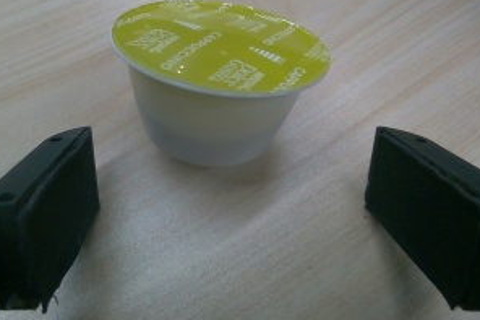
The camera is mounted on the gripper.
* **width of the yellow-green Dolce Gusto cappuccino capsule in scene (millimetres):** 42
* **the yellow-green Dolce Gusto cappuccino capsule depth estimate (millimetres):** 80
